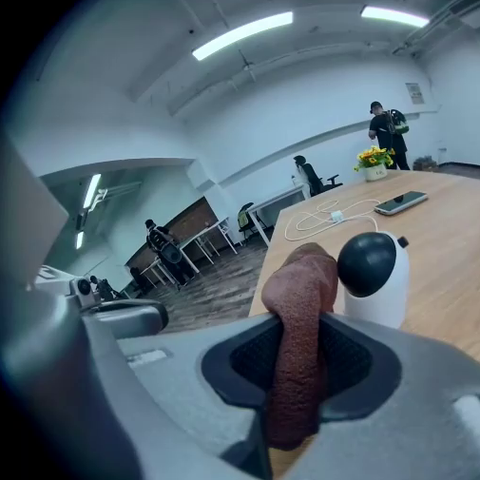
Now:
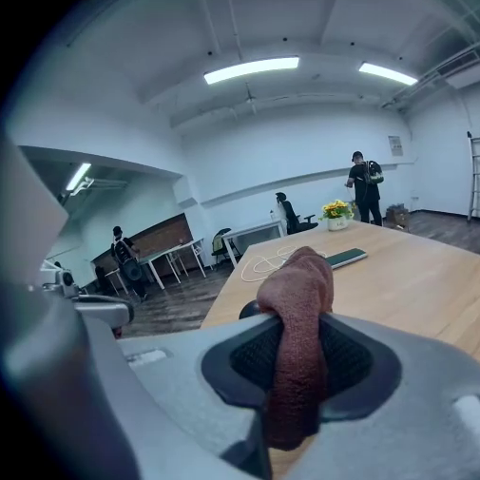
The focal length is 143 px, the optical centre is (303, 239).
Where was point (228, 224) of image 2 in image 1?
[250, 199]
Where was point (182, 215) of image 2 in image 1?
[203, 198]
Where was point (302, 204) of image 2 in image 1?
[322, 166]
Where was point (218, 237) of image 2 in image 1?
[242, 213]
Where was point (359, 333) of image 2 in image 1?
on the gripper
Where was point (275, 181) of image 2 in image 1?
[290, 145]
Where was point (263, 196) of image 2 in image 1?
[280, 163]
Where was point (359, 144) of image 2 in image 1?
[375, 94]
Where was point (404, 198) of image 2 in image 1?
[431, 149]
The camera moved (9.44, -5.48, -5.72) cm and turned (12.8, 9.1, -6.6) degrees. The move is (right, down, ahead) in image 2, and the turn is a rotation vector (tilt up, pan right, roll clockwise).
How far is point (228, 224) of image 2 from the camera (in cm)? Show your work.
Match in image 1: (250, 199)
Lens distortion: too large to triangulate
Estimated depth ≈ 283.6 cm
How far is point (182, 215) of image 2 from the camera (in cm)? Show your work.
Match in image 1: (203, 198)
Lens distortion: too large to triangulate
Estimated depth ≈ 259.5 cm
